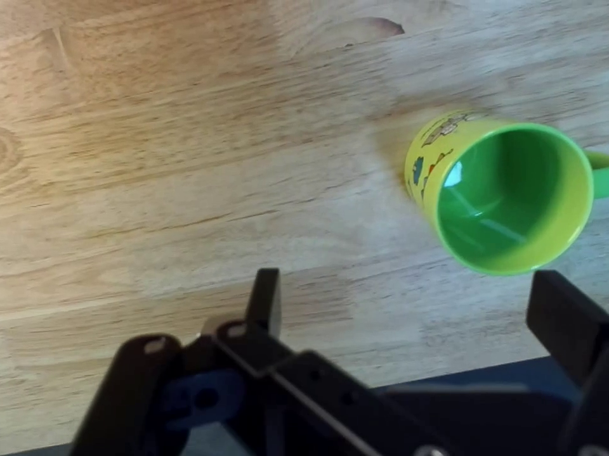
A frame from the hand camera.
(1) I'm checking: point (35, 36) further than 13 cm from the camera?
Solution: yes
(2) Range to point (152, 211) (cm)?
Solution: Roughly 35.2 cm from the viewpoint.
(3) Find the depth of point (349, 291). (Unit: cm)
Solution: It's 37.1 cm away.
(4) Let me know the depth of point (51, 242). (Unit: cm)
Solution: 36.2 cm.
(5) What distance separates point (151, 330) from the camera (cm)?
Solution: I'd estimate 38.6 cm.
(6) What depth would a depth sensor at the camera report for point (31, 112) (cm)?
Solution: Roughly 33.0 cm.
(7) Estimate the distance that separates point (349, 291) and point (35, 36). (Unit: cm)
Solution: It comes to 28.3 cm.
